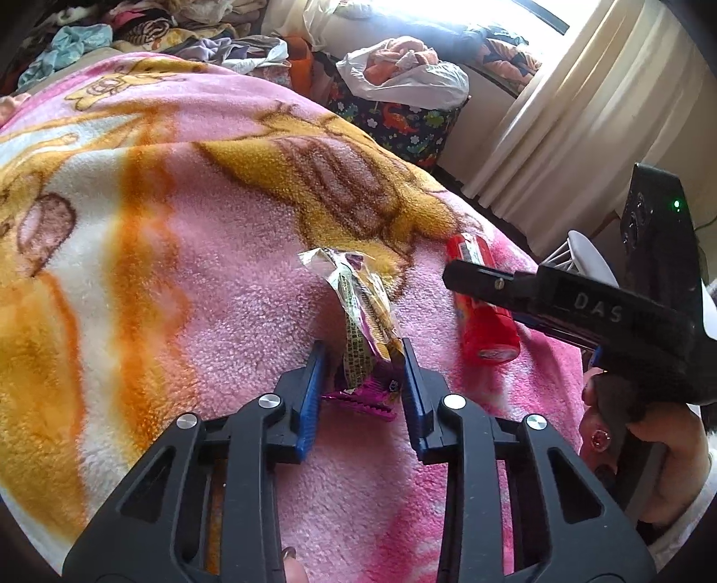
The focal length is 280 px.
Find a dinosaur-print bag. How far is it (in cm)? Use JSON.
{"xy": [412, 132], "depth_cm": 84.9}
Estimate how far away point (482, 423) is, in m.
0.067
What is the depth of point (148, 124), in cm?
14.5
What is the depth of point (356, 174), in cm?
16.8
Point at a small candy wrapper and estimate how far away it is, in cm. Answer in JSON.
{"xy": [369, 375], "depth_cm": 10.0}
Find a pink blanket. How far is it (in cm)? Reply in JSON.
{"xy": [165, 191], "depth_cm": 11.3}
